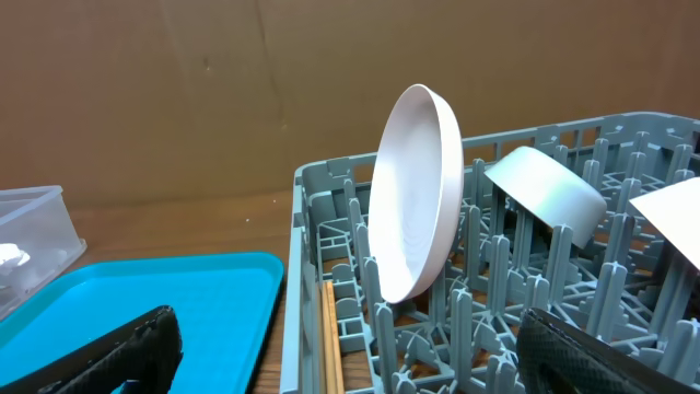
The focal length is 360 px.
Query: Planning a pinch grasp on the round white bowl at (548, 189): how wide is it? Use meters. Just the number.
Result: 0.049
Query: i need the depth for the round white bowl at (548, 189)
Use meters. Just the number.
Result: 0.309
